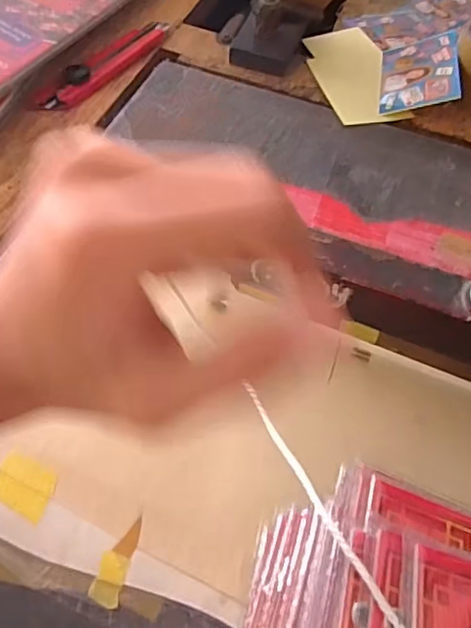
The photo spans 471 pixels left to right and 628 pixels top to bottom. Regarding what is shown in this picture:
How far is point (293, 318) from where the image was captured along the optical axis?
0.14m

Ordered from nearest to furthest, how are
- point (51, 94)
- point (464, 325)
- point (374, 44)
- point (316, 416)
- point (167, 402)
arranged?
point (167, 402) < point (464, 325) < point (316, 416) < point (51, 94) < point (374, 44)

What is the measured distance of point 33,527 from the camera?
0.26 m

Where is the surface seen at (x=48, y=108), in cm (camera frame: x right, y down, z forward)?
(-14.4, -15.8, 40.2)

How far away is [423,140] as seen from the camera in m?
0.41

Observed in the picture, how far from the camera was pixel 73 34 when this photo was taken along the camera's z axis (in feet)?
1.29

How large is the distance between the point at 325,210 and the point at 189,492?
0.652 feet

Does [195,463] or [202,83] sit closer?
[195,463]

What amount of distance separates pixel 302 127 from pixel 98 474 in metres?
0.29

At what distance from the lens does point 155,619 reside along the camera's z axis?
247 mm

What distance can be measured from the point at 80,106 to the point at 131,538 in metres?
0.31

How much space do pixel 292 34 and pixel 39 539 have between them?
0.42 meters

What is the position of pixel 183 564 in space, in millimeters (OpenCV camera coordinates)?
(-23, 105, 257)

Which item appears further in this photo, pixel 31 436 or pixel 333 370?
pixel 333 370

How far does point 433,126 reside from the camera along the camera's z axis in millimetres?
427

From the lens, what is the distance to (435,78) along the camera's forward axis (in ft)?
1.39

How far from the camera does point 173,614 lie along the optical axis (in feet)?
0.81

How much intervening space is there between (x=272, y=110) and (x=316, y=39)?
4.40 inches

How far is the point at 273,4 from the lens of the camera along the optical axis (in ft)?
1.39

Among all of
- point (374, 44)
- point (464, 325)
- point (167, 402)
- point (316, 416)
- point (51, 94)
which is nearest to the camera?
point (167, 402)

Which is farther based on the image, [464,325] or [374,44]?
[374,44]

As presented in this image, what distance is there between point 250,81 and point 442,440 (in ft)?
1.01

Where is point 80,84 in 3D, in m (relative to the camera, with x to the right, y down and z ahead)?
(-0.120, -0.178, 0.403)
